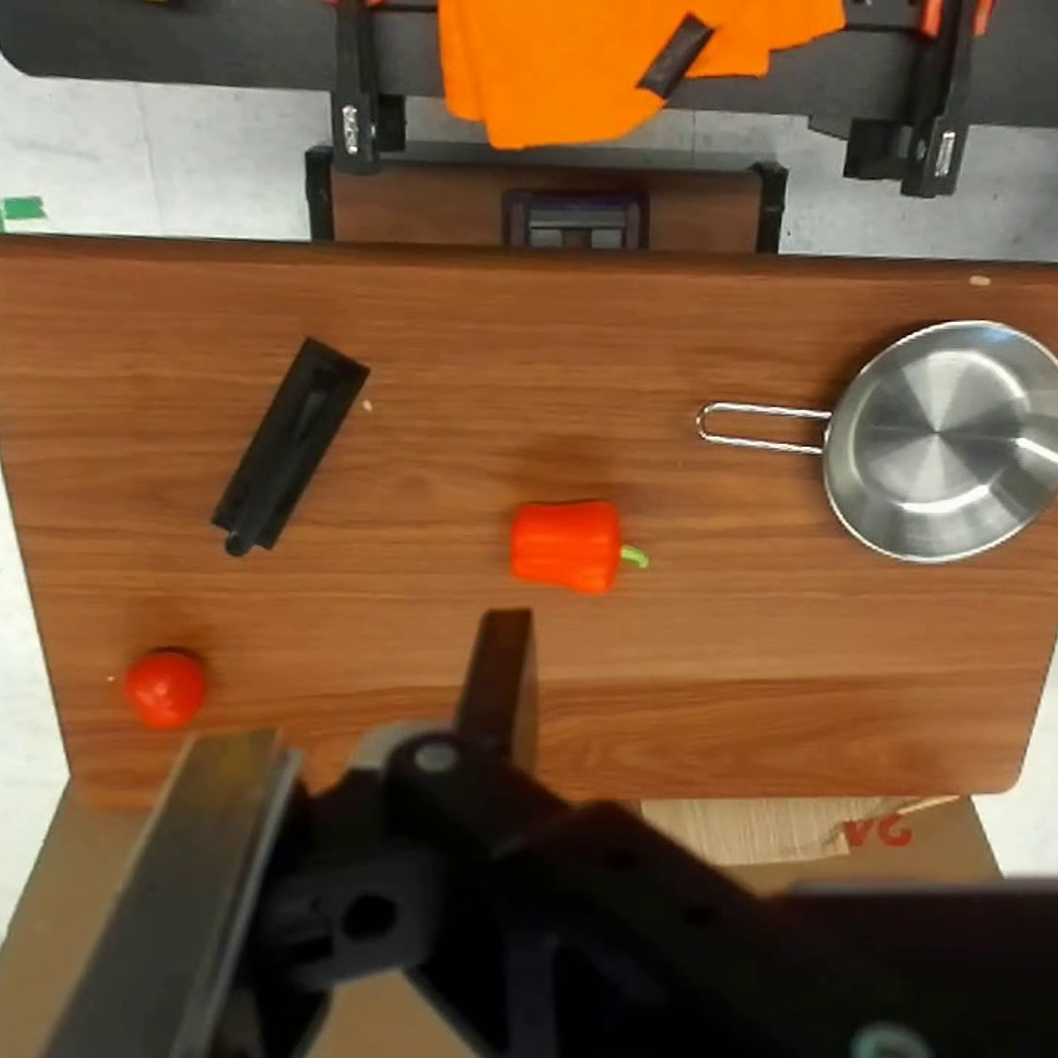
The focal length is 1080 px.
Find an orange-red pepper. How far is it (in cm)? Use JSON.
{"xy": [566, 545], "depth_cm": 55.8}
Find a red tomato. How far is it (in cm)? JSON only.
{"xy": [168, 689], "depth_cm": 58.7}
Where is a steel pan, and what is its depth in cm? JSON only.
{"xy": [947, 440], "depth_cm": 57.9}
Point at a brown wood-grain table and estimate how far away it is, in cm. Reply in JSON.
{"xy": [360, 632], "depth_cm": 61.6}
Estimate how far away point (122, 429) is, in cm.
54.9
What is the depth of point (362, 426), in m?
0.558
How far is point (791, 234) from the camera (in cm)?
125.0
